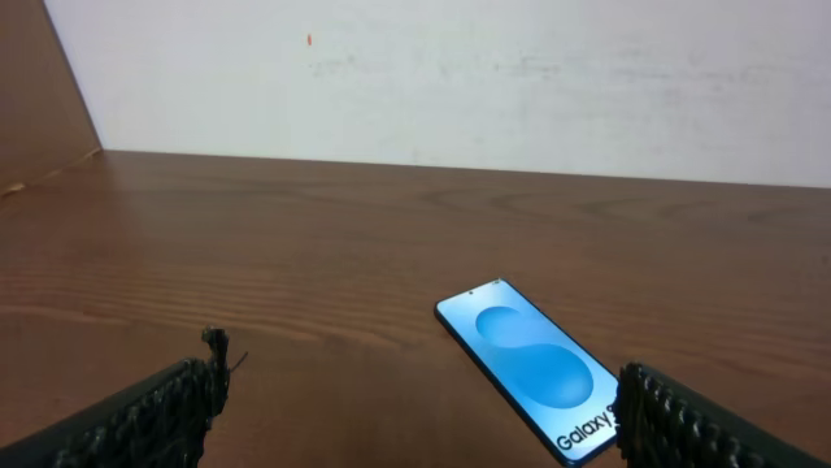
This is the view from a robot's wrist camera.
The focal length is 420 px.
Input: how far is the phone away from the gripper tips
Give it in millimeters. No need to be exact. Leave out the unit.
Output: 221
